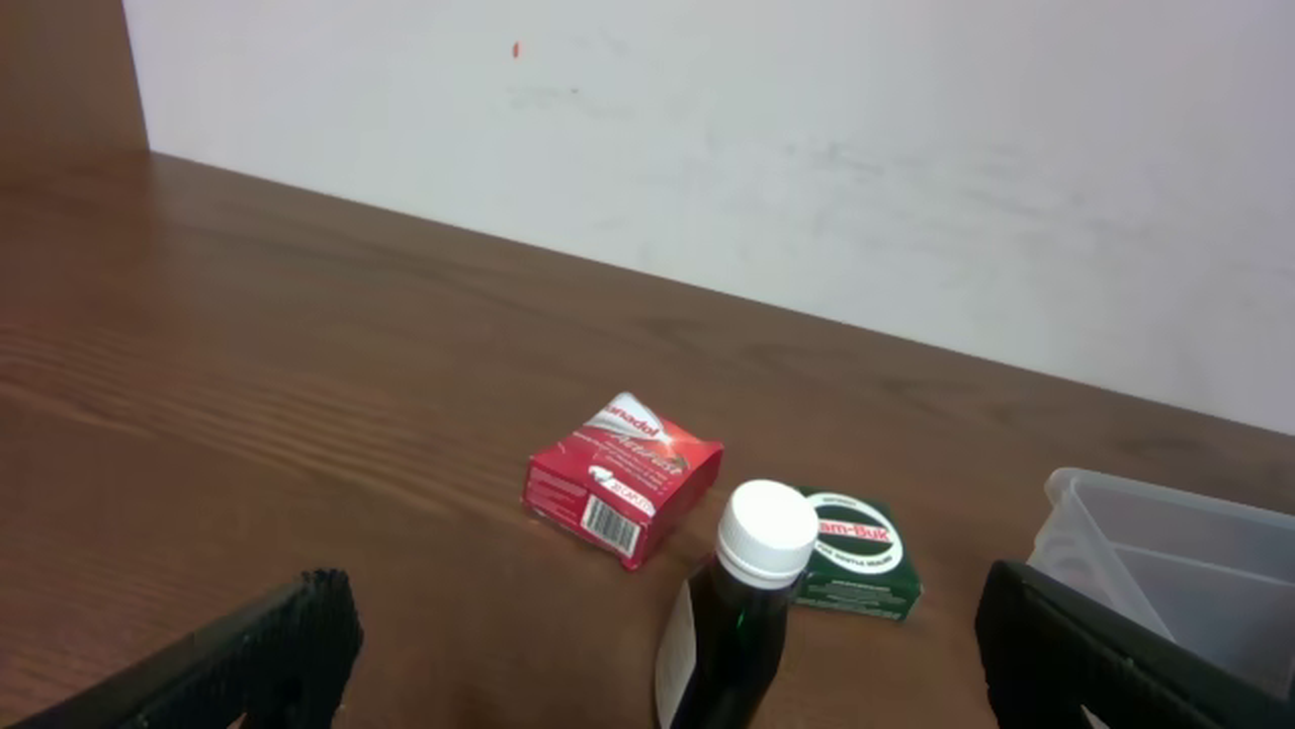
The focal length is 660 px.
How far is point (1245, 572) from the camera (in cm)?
27.1
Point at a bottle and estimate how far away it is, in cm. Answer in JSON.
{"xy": [725, 628], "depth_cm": 21.4}
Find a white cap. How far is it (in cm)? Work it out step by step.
Pixel: (771, 519)
Edges: (743, 581), (789, 489)
Size in pixels = √((789 − 743)² + (581 − 489)²) = 103 px
Actual size ≈ 3.3 cm
Distance = focal length × actual size ÷ size in pixels = 660 × 3.3 ÷ 103 = 21.1 cm
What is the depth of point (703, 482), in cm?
36.6
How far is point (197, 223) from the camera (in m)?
0.529
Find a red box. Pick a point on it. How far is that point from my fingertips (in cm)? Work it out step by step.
Where the fingertips would meet: at (646, 598), depth ≈ 9.5 cm
Red box: at (622, 476), depth ≈ 31.9 cm
Ahead = object depth − fingertip depth = 31.9 − 9.5 = 22.4 cm
Right of the fingertips ≈ -1.4 cm
Down from the fingertips ≈ 2.0 cm
Distance = √(ahead² + right² + down²) = √(22.4² + (-1.4)² + 2.0²) = 22.5 cm
